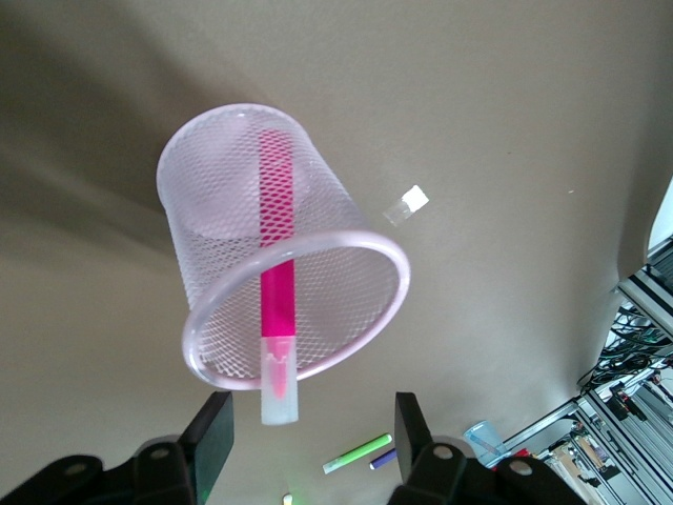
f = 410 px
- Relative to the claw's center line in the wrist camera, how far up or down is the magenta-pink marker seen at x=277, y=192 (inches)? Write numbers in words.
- Up: three inches.
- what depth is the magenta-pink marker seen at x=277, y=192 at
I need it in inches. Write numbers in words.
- Six inches.
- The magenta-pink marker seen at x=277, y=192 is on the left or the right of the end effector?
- Left.
